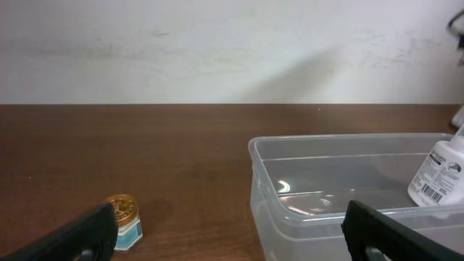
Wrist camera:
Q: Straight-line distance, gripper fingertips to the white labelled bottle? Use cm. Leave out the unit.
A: 36.3
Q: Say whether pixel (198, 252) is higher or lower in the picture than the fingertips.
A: lower
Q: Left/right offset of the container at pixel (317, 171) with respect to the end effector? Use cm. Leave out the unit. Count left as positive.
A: -12.1
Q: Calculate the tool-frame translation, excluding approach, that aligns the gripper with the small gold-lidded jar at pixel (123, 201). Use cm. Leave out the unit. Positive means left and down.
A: (11.6, 10.5)
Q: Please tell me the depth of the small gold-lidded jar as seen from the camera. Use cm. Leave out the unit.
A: 24.9
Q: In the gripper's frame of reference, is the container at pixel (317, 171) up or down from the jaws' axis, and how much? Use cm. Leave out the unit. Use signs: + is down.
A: 12.6
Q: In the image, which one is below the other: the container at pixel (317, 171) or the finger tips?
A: the finger tips
